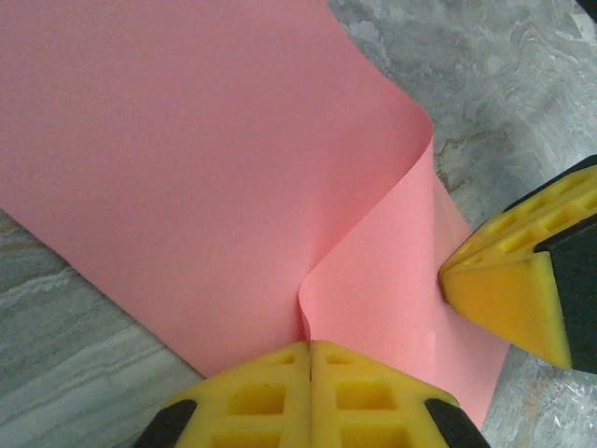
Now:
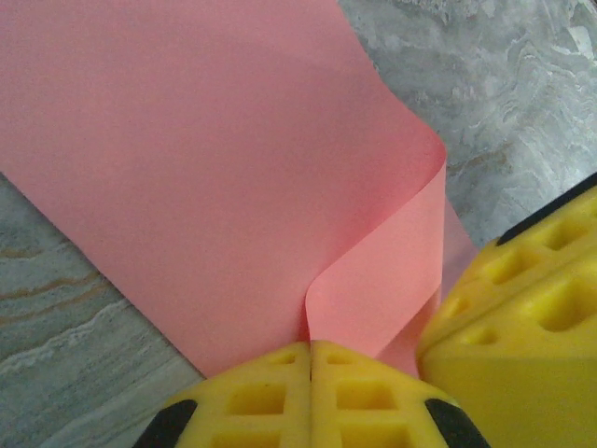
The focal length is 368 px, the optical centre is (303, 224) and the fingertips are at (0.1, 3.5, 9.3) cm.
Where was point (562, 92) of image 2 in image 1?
[564, 77]
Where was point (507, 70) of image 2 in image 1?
[510, 51]
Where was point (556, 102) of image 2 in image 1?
[558, 86]
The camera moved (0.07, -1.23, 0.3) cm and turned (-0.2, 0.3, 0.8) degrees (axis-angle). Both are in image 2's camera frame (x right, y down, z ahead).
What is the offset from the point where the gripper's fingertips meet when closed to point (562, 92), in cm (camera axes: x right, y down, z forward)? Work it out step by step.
In image 1: (564, 77)
Lens distortion: small
Without the rotation = (564, 77) rotated by (0.2, -0.3, -0.8) degrees = (559, 72)
Shift in y = 72 - 92 = -20 px
Pixels from centre = 72 - 224 = -152 px
Depth = (focal length * move down - pixels from centre * move ahead) / shift = (368 * (-1.23) - (-152) * 0.3) / (-20) = (-452.64 - (-45.6)) / (-20) = -407.04 / (-20) = 20.4 cm
Right of the camera ≈ 14.6 cm
Down from the camera ≈ -7.4 cm
Offset = (right, down, depth) - fingertips = (14.6, -7.4, 20.4) - (0.1, 3.5, 9.3) = (14.5, -10.9, 11.1) cm
Is that point where the fingertips would close? no
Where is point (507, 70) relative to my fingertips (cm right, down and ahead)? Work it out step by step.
In image 1: (510, 51)
Lens distortion: small
Without the rotation = (510, 51) rotated by (0.2, -0.3, -0.8) degrees = (505, 47)
Shift in y = 47 - 70 = -23 px
Pixels from centre = 47 - 224 = -177 px
Depth = (focal length * move down - pixels from centre * move ahead) / shift = (368 * (-1.23) - (-177) * 0.3) / (-23) = (-452.64 - (-53.1)) / (-23) = -399.54 / (-23) = 17.4 cm
Right of the camera ≈ 9.8 cm
Down from the camera ≈ -7.4 cm
Offset = (right, down, depth) - fingertips = (9.8, -7.4, 17.4) - (0.1, 3.5, 9.3) = (9.7, -10.9, 8.1) cm
Is that point where the fingertips would close? no
